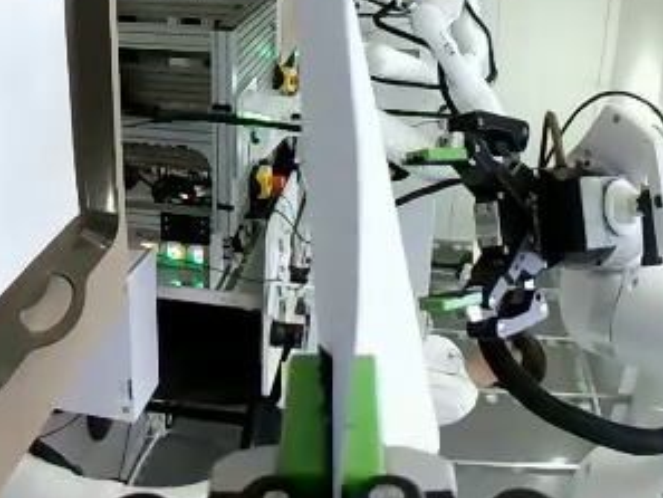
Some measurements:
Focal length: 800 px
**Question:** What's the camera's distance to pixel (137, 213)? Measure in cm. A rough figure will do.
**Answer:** I'd say 248 cm.

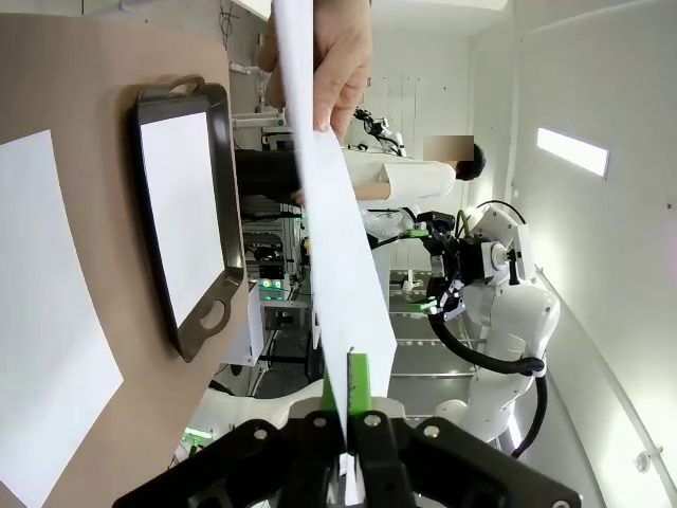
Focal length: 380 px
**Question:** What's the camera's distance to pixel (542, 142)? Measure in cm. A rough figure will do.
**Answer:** I'd say 296 cm.

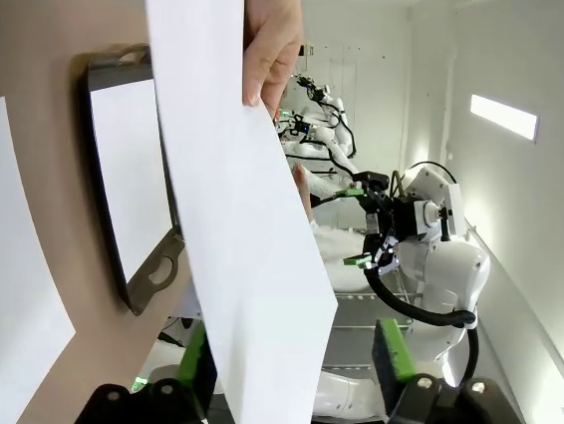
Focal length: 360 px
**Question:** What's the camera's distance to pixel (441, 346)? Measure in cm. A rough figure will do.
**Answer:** I'd say 67 cm.

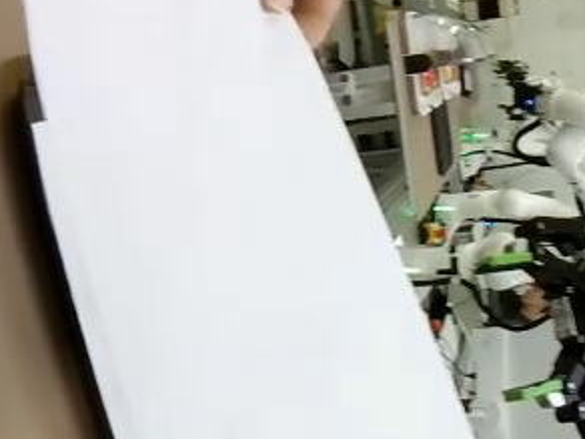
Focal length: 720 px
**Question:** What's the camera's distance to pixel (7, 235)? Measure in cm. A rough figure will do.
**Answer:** I'd say 51 cm.

